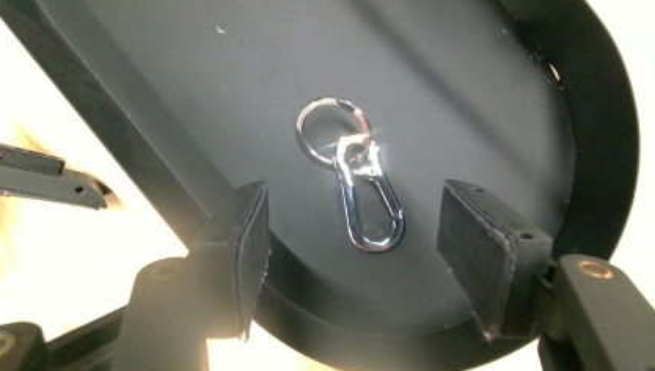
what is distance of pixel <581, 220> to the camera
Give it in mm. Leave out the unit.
128

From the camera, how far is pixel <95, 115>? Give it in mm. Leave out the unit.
130

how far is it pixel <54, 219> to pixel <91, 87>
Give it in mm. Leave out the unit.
63

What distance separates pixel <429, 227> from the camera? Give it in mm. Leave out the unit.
142

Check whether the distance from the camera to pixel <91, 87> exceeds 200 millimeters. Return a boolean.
False

